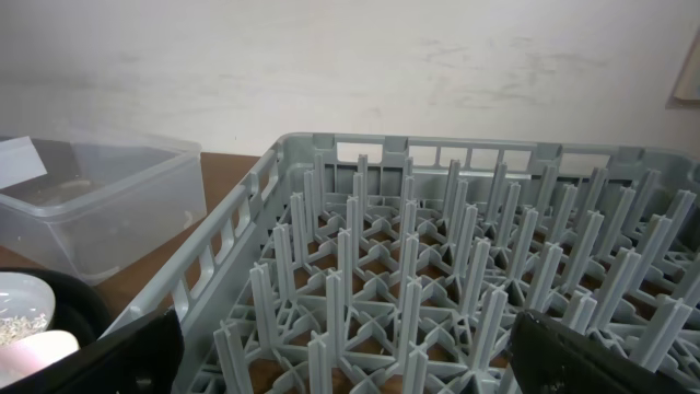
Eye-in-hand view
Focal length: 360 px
Q: Which way is the grey peg rack at [439, 252] from the fingertips, left or right, and how far? Use centimeters. Use signs: + is right.
A: +10
Q: In the approach direction, what's the distance between the fingertips and the grey peg rack at [439, 252]? Use centimeters.
A: 25
